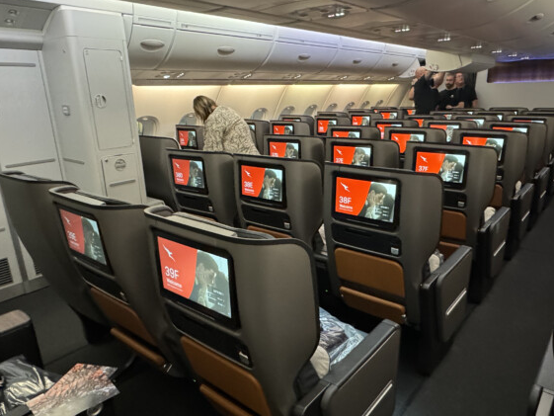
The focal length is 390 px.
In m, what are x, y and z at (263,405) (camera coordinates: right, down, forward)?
(-0.05, 0.76, 1.49)

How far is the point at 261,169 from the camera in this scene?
297 cm

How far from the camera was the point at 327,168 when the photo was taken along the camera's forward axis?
2.46m

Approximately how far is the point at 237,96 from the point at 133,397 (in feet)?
27.2

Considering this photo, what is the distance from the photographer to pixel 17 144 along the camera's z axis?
13.9 feet

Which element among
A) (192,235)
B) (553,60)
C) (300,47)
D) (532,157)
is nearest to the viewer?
(192,235)

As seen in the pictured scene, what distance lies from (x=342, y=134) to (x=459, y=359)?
382 cm

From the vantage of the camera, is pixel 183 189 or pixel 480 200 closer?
pixel 480 200

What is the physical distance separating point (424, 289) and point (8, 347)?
2.27 m

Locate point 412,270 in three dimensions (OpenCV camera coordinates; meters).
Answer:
(0.80, 0.37, 2.30)

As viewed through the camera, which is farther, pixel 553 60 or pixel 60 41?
pixel 553 60

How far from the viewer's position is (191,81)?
8.12 meters

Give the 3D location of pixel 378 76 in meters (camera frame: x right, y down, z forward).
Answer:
(3.22, -4.12, 12.69)

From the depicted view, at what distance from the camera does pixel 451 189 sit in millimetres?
3100

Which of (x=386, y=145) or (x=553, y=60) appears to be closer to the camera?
(x=386, y=145)

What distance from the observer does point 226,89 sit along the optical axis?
30.7ft

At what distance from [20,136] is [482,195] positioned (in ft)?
14.7

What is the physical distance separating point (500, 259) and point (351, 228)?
1.96 meters

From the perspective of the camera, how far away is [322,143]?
14.7 feet

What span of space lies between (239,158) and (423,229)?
1521 mm

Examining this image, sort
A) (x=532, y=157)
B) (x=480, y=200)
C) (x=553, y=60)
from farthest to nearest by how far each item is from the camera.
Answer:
(x=553, y=60) → (x=532, y=157) → (x=480, y=200)

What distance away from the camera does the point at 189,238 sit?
1377mm

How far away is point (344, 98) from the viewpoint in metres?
13.5
